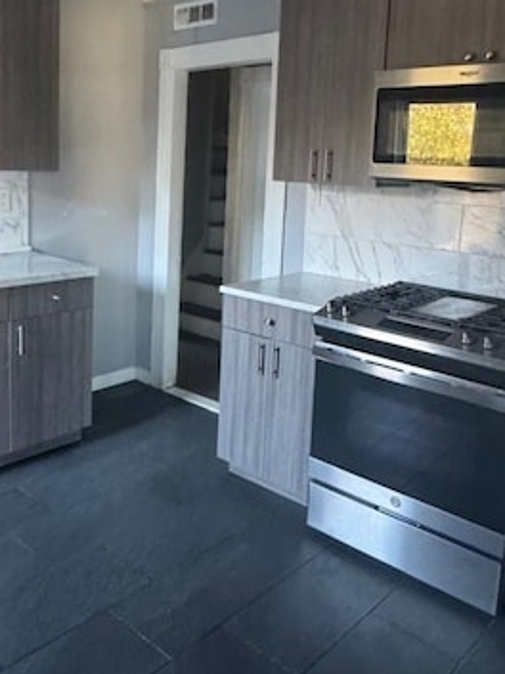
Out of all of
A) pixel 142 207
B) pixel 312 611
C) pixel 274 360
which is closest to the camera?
pixel 312 611

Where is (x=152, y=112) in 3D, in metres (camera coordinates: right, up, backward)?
(-0.64, 1.44, -3.97)

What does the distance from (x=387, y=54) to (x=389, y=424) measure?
4.83ft

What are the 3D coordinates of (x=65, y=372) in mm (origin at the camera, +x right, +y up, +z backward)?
(-942, -147, -3313)

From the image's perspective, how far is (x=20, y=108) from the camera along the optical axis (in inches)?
124

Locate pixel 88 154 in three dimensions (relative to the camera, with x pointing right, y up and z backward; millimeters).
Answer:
(-1000, 1131, -3842)

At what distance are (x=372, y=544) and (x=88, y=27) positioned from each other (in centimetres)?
312

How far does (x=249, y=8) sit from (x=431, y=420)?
92.6 inches

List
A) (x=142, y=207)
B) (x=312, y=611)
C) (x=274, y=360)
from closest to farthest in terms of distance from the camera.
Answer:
(x=312, y=611) → (x=274, y=360) → (x=142, y=207)

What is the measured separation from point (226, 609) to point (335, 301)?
1.18 meters

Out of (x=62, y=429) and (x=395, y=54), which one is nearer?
(x=395, y=54)

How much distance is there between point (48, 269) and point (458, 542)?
6.92ft

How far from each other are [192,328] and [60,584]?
325 centimetres

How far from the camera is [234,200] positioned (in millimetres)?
5133

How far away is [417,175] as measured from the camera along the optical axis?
2540 millimetres

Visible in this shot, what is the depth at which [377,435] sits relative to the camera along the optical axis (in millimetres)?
2609

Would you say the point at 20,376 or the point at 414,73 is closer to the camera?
the point at 414,73

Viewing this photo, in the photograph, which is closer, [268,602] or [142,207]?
[268,602]

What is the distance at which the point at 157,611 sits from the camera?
2.34m

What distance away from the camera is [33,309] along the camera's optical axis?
3.10 m

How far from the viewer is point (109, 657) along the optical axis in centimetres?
214

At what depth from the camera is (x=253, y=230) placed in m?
5.08

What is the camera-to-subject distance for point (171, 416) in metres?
3.94
